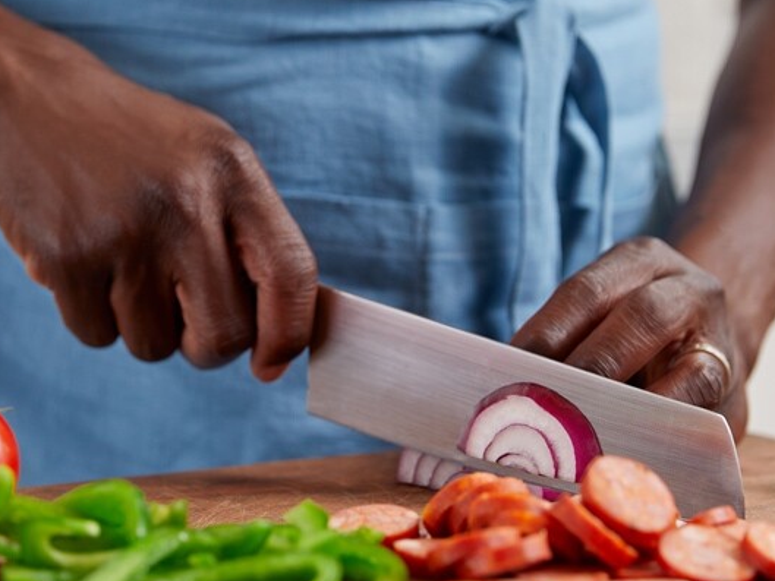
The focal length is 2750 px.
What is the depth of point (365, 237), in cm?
121.9
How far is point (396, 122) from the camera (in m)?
1.223
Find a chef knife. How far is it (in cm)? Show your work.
Position in the image: (468, 368)
Edge pixels: (312, 347), (737, 461)
Apparent span = sqrt((737 - 312)**2 + (461 - 347)**2) = 440 px
Physical span ~ 18.0 cm
Depth = focal length * physical span / apparent span = 2750 * 18.0 / 440 = 112.5 cm
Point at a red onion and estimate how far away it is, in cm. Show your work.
Position in the image: (532, 433)
Edge pixels: (472, 417), (601, 451)
Apparent span = sqrt((601 - 472)**2 + (451 - 417)**2) = 133 px
Physical span ~ 5.3 cm
Depth = focal length * physical span / apparent span = 2750 * 5.3 / 133 = 109.6 cm
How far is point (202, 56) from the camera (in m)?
1.209
